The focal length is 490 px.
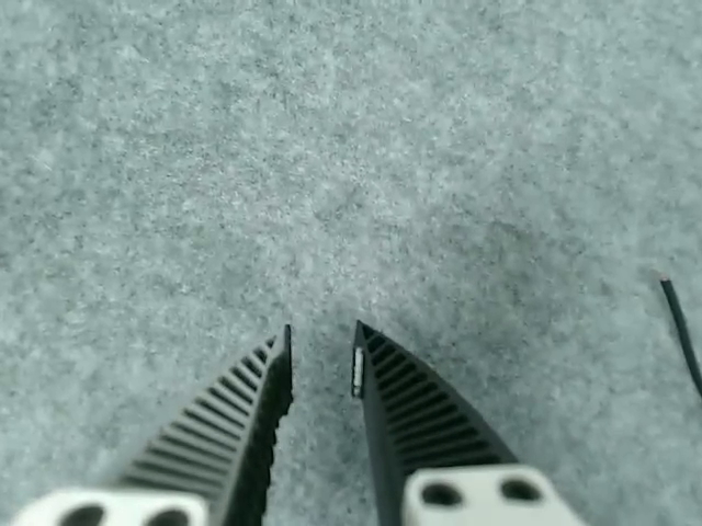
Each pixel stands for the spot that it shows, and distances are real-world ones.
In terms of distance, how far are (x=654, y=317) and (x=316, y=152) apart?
0.138 meters

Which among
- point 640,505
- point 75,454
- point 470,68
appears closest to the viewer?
point 75,454

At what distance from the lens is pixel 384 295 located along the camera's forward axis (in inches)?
6.66

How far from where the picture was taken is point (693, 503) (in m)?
0.170

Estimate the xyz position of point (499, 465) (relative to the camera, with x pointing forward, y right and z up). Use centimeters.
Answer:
(7.8, 2.4, -3.2)

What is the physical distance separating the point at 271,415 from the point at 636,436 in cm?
13.8

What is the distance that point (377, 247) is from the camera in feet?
0.565

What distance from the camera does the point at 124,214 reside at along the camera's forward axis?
162 mm

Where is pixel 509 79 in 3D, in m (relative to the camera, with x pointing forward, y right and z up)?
(0.195, 0.063, 0.072)

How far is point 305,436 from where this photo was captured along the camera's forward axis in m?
0.156

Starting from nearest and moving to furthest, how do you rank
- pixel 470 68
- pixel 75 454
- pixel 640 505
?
pixel 75 454 < pixel 640 505 < pixel 470 68

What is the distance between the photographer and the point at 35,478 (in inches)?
5.60

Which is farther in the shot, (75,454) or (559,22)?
(559,22)

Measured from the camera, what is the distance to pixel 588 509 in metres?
0.165

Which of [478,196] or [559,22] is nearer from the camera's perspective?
[478,196]

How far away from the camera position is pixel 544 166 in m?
0.189

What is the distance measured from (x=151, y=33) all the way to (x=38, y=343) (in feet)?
0.366

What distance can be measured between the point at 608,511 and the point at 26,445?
0.184 metres

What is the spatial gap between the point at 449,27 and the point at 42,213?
162mm

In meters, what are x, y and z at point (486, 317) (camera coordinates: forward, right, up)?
(0.173, 0.048, -0.019)

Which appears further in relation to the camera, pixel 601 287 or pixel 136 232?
pixel 601 287

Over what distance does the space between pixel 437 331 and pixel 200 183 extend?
9.5 centimetres

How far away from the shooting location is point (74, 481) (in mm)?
144
